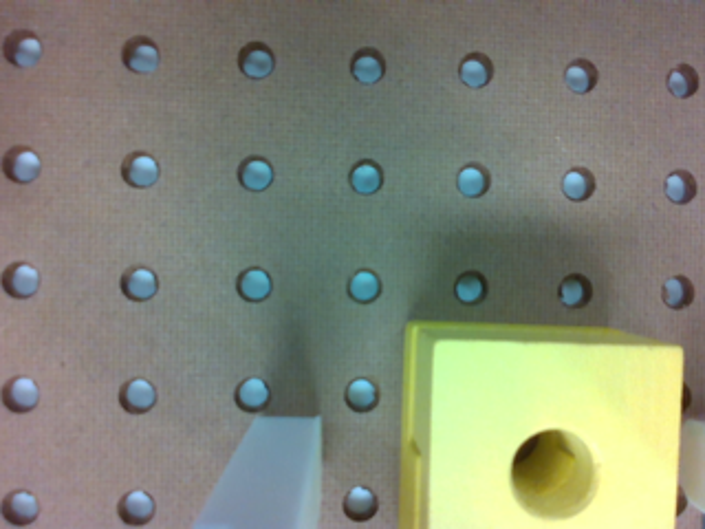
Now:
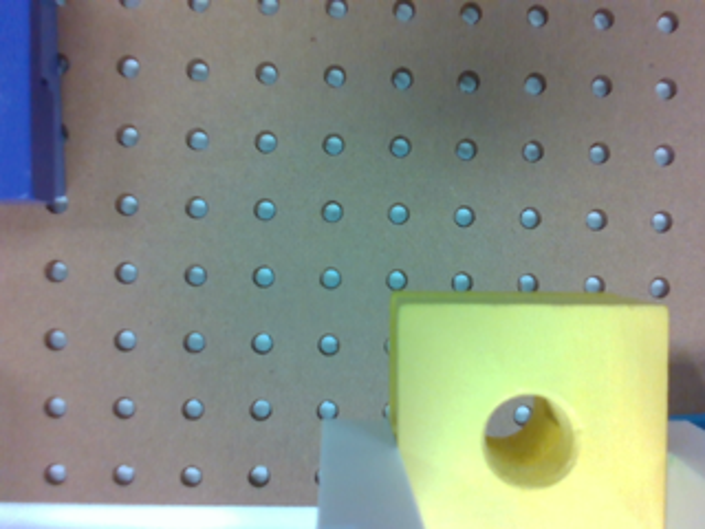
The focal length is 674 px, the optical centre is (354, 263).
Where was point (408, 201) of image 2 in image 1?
[489, 160]
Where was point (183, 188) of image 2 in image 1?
[118, 136]
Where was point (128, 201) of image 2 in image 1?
[25, 160]
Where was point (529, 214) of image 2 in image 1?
[679, 182]
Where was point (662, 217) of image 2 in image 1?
out of view
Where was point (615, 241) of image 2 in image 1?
out of view
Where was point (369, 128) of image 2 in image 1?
[425, 40]
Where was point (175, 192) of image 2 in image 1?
[103, 144]
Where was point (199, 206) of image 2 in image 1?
[144, 167]
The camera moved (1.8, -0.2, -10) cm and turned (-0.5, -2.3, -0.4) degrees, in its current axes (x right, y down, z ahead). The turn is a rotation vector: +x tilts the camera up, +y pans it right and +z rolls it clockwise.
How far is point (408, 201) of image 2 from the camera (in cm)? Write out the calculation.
Same point in image 1: (489, 160)
Lens distortion: small
Without the rotation = (489, 160) rotated by (0.5, 2.3, 0.4) degrees = (518, 154)
Disparity in x = 518 − 408 = 110 px
Pixels from centre = 518 − 354 = 164 px
Depth = (focal length × move right − pixels from centre × move ahead) / disparity = (674 × 1.8 − 164 × (-10)) / 110 = (1213.2 − (-1640)) / 110 = 2853.2 / 110 = 25.9 cm
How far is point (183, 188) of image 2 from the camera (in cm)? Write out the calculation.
Same point in image 1: (118, 136)
Lens distortion: small
Without the rotation = (118, 136) rotated by (0.5, 2.3, 0.4) degrees = (148, 130)
Disparity in y = 130 − 188 = -58 px
Pixels from centre = 130 − 263 = -133 px
Depth = (focal length × move down − pixels from centre × move ahead) / disparity = (674 × (-0.2) − (-133) × (-10)) / (-58) = (-134.8 − 1330) / (-58) = -1464.8 / (-58) = 25.3 cm
